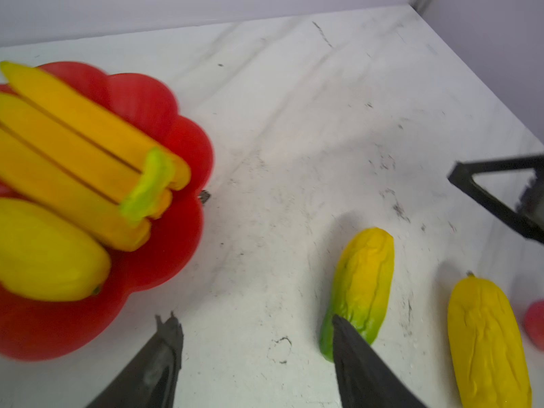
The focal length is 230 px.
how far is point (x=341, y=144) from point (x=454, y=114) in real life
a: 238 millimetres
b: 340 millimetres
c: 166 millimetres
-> a
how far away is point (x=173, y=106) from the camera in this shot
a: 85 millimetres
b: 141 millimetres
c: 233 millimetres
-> c
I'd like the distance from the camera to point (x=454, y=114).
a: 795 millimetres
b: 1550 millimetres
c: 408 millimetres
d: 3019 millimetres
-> c
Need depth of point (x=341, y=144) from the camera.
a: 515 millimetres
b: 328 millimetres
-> b
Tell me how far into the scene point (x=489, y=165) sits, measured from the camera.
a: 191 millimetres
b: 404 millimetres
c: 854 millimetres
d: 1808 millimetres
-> a
